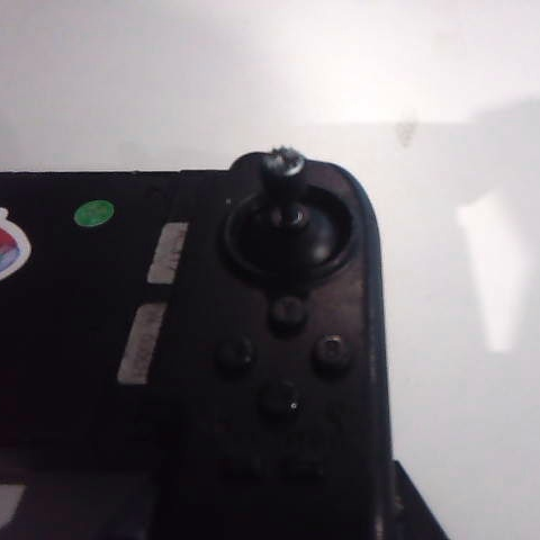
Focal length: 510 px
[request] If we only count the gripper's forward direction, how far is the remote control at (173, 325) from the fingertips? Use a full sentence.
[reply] Only counting the approach direction, the remote control at (173, 325) is forward of the fingertip plane by 1.3 centimetres.
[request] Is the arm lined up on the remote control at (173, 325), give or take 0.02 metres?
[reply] nope
